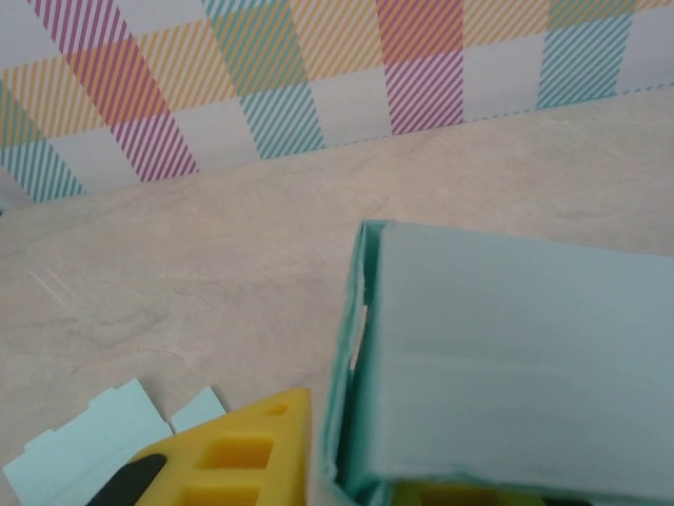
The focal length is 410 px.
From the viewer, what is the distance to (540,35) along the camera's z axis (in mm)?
443

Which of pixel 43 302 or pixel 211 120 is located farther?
pixel 211 120

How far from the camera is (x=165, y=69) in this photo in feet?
1.54

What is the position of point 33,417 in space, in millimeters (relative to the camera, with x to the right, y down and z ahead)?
(-236, 130, 325)

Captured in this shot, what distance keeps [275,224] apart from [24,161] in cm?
38.8

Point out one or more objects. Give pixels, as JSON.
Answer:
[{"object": "upright wall", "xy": [351, 358]}, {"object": "teal panel", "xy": [516, 358]}]

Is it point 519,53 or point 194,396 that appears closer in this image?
point 194,396

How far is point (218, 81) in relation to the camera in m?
0.48

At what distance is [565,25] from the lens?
43.7 cm

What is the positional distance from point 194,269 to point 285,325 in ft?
0.42

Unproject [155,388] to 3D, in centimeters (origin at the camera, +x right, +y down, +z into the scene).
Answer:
(-13.7, 10.4, 32.1)

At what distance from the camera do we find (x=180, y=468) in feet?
0.20

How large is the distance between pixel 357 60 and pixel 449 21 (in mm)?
104

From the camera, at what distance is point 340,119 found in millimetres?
511

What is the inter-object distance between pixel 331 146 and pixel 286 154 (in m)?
0.06

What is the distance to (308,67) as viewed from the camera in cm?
46.8

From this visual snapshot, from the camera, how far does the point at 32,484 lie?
27.8 cm

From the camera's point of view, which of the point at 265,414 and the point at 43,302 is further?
the point at 43,302
